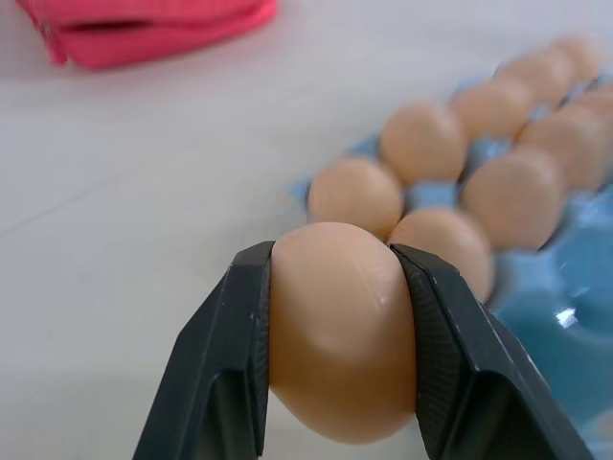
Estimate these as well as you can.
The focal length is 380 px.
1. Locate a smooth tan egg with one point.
342,331
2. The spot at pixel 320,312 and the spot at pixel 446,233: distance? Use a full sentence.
Going straight from the spot at pixel 320,312 to the spot at pixel 446,233 covers 2.8 inches.
